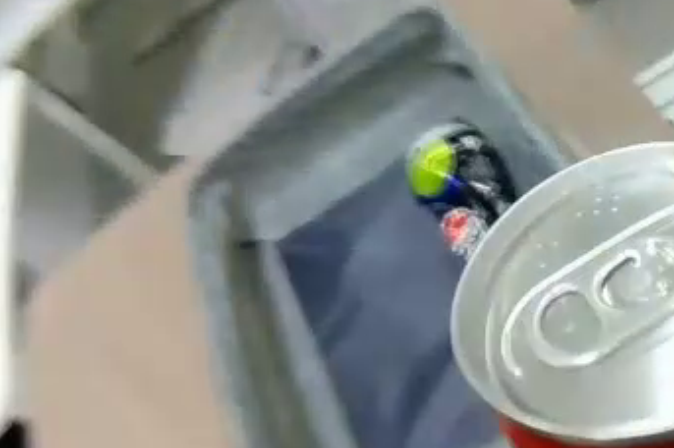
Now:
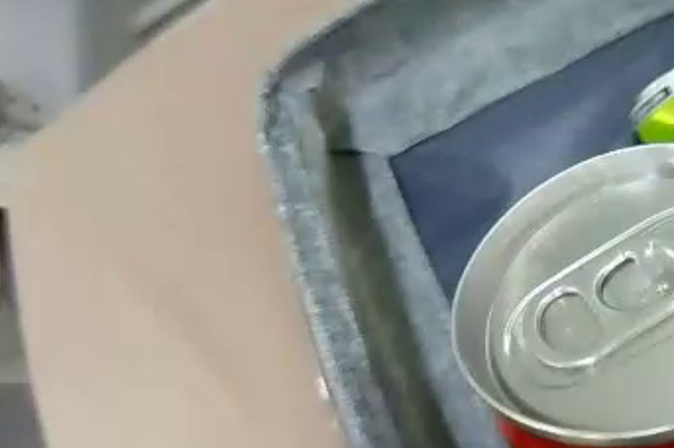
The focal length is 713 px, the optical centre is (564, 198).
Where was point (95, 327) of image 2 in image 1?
[84, 400]
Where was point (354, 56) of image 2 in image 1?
[250, 173]
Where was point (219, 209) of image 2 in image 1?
[174, 302]
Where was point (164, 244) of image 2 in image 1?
[136, 332]
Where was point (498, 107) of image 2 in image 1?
[346, 201]
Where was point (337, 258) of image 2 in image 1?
[226, 282]
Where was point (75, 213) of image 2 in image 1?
[76, 323]
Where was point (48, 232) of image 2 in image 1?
[55, 340]
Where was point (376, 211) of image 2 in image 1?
[267, 276]
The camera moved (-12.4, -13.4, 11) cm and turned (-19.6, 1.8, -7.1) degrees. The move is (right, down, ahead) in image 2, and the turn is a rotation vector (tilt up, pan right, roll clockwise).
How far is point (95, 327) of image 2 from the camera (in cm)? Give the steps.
Same point in image 1: (84, 400)
Lens distortion: too large to triangulate
Estimated depth ≈ 38.1 cm
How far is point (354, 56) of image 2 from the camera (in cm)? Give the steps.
Same point in image 1: (250, 173)
Lens distortion: too large to triangulate
Estimated depth ≈ 30.9 cm
